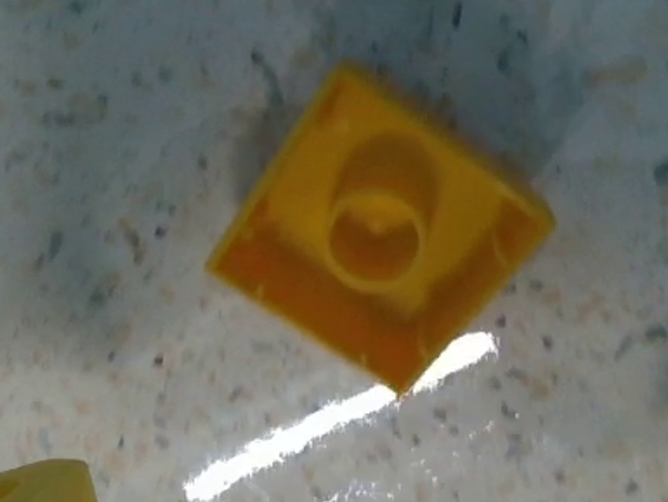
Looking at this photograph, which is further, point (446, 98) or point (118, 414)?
point (118, 414)

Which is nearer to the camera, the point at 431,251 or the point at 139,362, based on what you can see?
the point at 431,251

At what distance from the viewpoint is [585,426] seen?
104 millimetres

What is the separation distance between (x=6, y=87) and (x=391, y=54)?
5.4 cm

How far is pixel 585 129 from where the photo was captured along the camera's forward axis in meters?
0.087

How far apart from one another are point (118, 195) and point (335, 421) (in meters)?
0.049

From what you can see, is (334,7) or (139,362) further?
(139,362)

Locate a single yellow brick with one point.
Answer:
[379,224]

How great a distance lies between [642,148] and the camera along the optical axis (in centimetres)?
8.7

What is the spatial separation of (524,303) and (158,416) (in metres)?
0.063

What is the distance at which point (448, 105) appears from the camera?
8.9 centimetres

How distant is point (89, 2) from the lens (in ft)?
0.297

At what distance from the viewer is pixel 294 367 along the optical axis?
4.24 inches

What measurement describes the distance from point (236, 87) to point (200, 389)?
49 millimetres

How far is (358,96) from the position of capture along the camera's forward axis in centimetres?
8.1

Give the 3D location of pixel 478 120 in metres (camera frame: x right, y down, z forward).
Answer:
(0.019, -0.017, 0.089)

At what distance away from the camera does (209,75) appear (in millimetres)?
92

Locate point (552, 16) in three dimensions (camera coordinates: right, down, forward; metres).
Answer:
(0.027, -0.029, 0.083)
